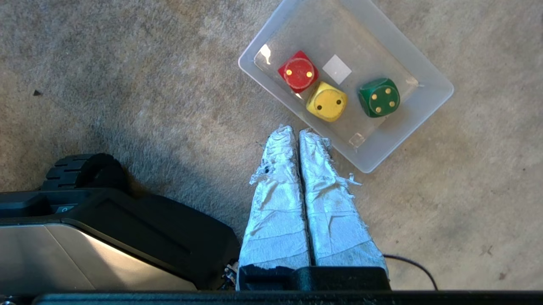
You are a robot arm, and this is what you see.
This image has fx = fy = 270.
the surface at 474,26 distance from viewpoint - 42.6 cm
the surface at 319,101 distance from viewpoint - 41.3 cm
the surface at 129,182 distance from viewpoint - 52.5 cm
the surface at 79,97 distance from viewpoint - 47.3 cm
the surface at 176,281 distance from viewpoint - 31.6 cm
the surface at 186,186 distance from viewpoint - 52.7 cm
